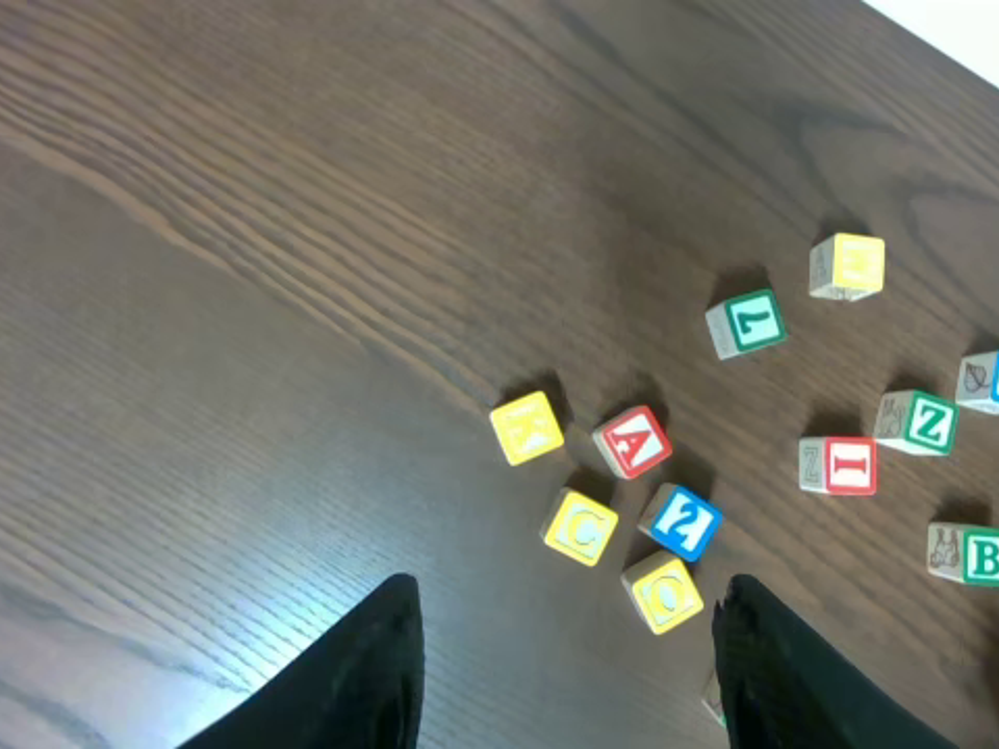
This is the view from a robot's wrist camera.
gripper aperture needed for the yellow cube @ 525,425 (centimetres)?
3 cm
